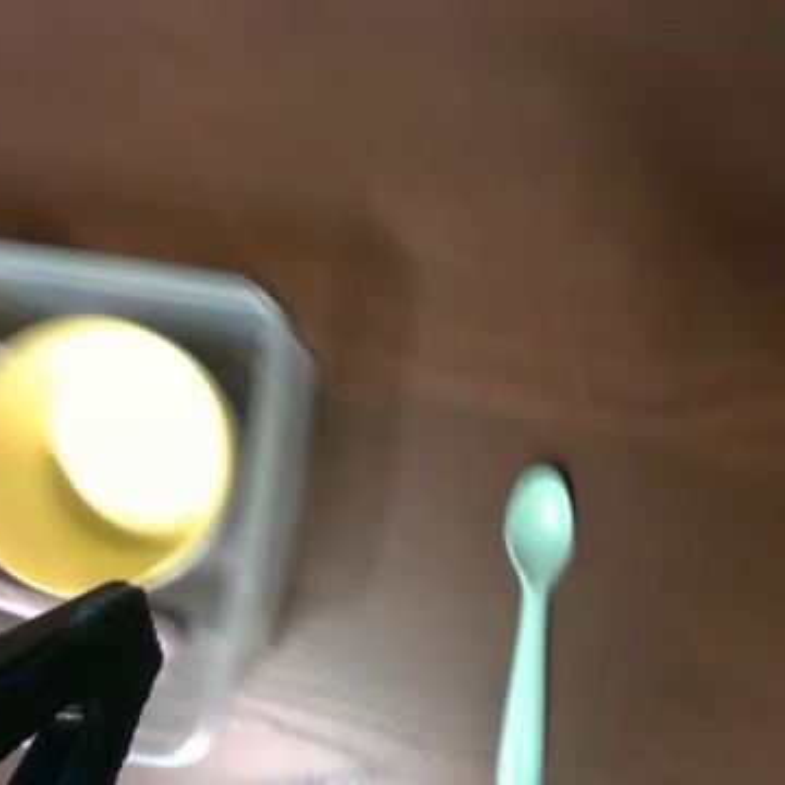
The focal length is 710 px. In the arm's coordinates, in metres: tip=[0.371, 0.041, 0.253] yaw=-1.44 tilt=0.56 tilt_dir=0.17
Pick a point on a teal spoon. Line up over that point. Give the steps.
Teal spoon: at (539, 530)
Going straight down, the gripper lands at: (498, 528)
Gap right in the picture ≈ 0.020 m
Gap up in the picture ≈ -0.001 m
Picture right, in the arm's axes = (cos(yaw), sin(yaw)) = (cos(-1.44), sin(-1.44)) = (0.130, -0.991)
Picture up, in the arm's axes = (-sin(yaw), cos(yaw)) = (0.991, 0.130)
Move = gap right * picture right + gap up * picture up = 0.020 * (0.130, -0.991) + (-0.001) * (0.991, 0.130) = (0.002, -0.020) m
Target = tip + move = (0.371, 0.041) + (0.002, -0.020) = (0.373, 0.021) m
Distance to move = sqrt(0.002^2 + (-0.020)^2) = 0.02010 m
Lined up before moving (within 0.02 m)? 0.02010 >= 0.02, so no
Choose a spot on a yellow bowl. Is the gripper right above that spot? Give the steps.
Yellow bowl: at (68, 535)
Going straight down, the gripper lands at: (498, 528)
Gap right in the picture ≈ -0.199 m
Gap up in the picture ≈ -0.003 m
Picture right, in the arm's axes = (cos(yaw), sin(yaw)) = (cos(-1.44), sin(-1.44)) = (0.130, -0.991)
Picture up, in the arm's axes = (-sin(yaw), cos(yaw)) = (0.991, 0.130)
Move = gap right * picture right + gap up * picture up = -0.199 * (0.130, -0.991) + (-0.003) * (0.991, 0.130) = (-0.029, 0.197) m
Target = tip + move = (0.371, 0.041) + (-0.029, 0.197) = (0.342, 0.238) m
Distance to move = sqrt((-0.029)^2 + 0.197^2) = 0.199 m
Lined up (within 0.02 m)? 0.199 >= 0.02, so no
